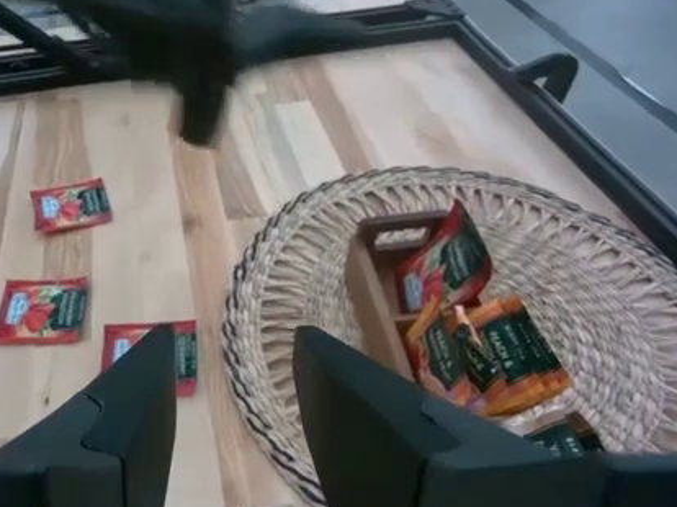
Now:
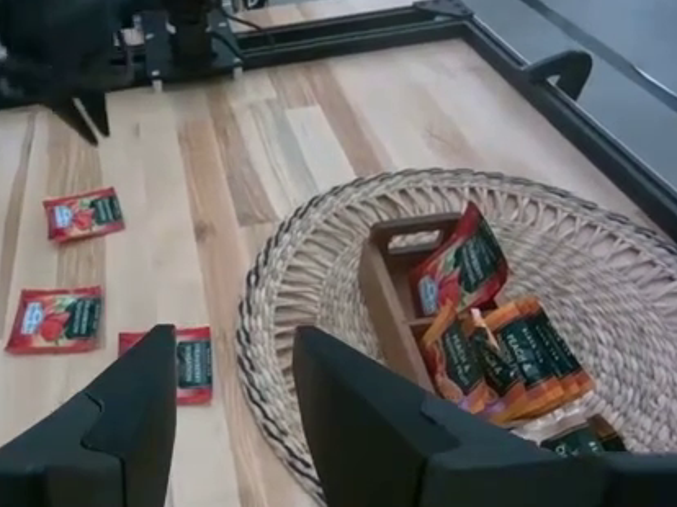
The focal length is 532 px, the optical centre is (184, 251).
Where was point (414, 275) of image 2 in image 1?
[400, 272]
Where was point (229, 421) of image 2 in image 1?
[213, 414]
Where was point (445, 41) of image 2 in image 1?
[436, 41]
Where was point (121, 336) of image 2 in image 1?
[107, 328]
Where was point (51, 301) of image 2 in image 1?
[36, 292]
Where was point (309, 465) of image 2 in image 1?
[293, 459]
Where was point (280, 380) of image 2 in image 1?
[265, 374]
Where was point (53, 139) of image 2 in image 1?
[41, 129]
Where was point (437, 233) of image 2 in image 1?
[423, 230]
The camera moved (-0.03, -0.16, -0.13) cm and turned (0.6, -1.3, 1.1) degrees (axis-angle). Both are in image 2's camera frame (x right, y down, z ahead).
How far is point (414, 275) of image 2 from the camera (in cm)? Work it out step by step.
Match in image 1: (400, 272)
Lens distortion: small
Corrected for the turn = (400, 272) rotated by (-0.6, 1.3, -1.1) degrees = (415, 274)
Parallax in x = 415 - 414 = 1 px, too small to triangulate
Estimated depth: about 41.5 cm
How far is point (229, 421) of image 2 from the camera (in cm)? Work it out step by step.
Match in image 1: (213, 414)
Lens distortion: small
Corrected for the turn = (213, 414) rotated by (-0.6, 1.3, -1.1) degrees = (228, 420)
Parallax in x = 228 - 229 = -1 px, too small to triangulate
Estimated depth: about 38.3 cm
